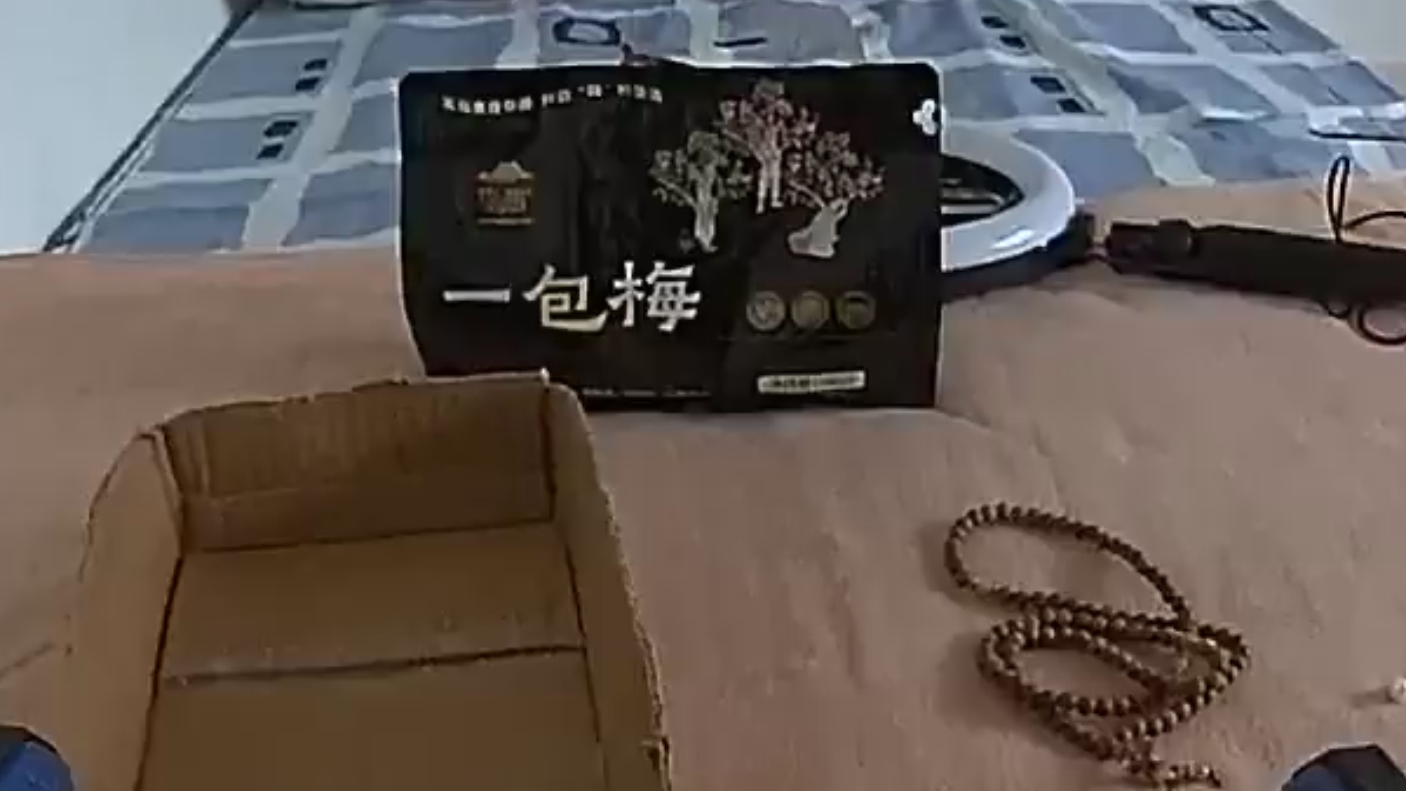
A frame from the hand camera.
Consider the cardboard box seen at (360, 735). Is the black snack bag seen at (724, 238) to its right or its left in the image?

right

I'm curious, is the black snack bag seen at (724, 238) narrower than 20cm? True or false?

true

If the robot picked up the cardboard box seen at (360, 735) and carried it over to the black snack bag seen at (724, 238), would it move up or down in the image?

up

